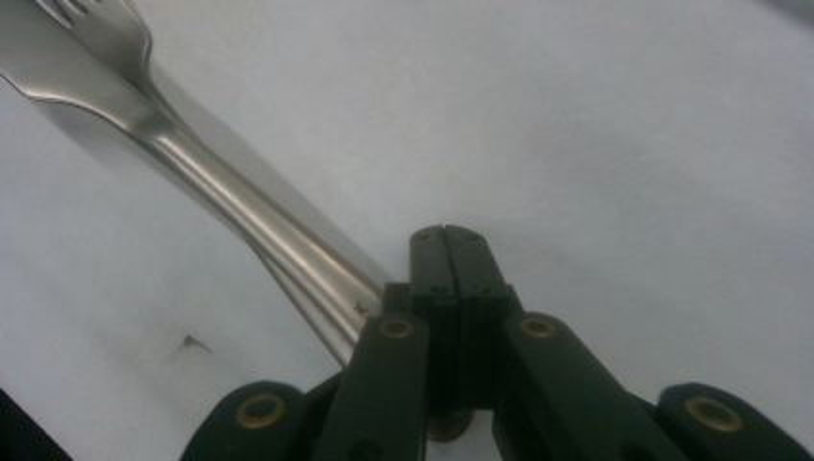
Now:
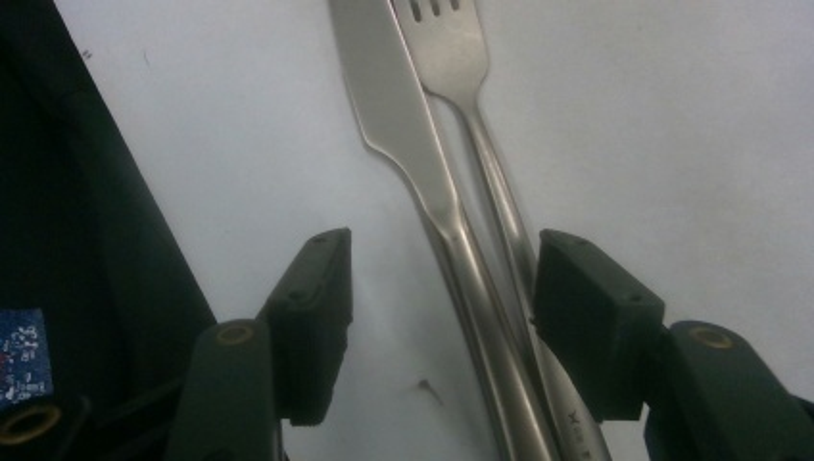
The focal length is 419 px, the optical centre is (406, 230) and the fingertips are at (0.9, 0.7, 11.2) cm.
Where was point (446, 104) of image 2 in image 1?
[117, 71]
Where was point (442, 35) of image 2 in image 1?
[97, 23]
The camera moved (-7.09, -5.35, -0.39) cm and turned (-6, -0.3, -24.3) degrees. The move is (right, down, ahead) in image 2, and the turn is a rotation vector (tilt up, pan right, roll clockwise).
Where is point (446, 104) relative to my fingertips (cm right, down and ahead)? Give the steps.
In image 1: (117, 71)
Lens distortion: small
Without the rotation = (117, 71) rotated by (6, 0.3, 24.3) degrees = (208, -93)
Disparity in x = 208 − 446 = -238 px
Pixels from centre = 208 − 406 = -198 px
Depth = (focal length × move right − pixels from centre × move ahead) / disparity = (419 × (-7.09) − (-198) × (-0.39)) / (-238) = (-2970.71 − 77.22) / (-238) = -3047.93 / (-238) = 12.8 cm
Right of the camera = (x − centre x) × depth / focal length = (446 − 406) × 12.8 / 419 = 1.2 cm
Down from the camera = (y − centre y) × depth / focal length = (104 − 230) × 12.8 / 419 = -3.8 cm
Offset = (right, down, depth) − fingertips = (1.2, -3.8, 12.8) − (0.9, 0.7, 11.2) = (0.3, -4.5, 1.6) cm
Between the fingers? no
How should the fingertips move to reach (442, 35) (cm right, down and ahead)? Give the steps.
In image 1: (97, 23)
Lens distortion: small
Without the rotation = (97, 23) rotated by (6, 0.3, 24.3) degrees = (207, -153)
Disparity in x = 207 − 442 = -235 px
Pixels from centre = 207 − 406 = -199 px
Depth = (focal length × move right − pixels from centre × move ahead) / disparity = (419 × (-7.09) − (-199) × (-0.39)) / (-235) = (-2970.71 − 77.61) / (-235) = -3048.32 / (-235) = 13.0 cm
Right of the camera = (x − centre x) × depth / focal length = (442 − 406) × 13.0 / 419 = 1.1 cm
Down from the camera = (y − centre y) × depth / focal length = (35 − 230) × 13.0 / 419 = -6.1 cm
Offset = (right, down, depth) − fingertips = (1.1, -6.1, 13.0) − (0.9, 0.7, 11.2) = (0.2, -6.8, 1.8) cm
Between the fingers? no
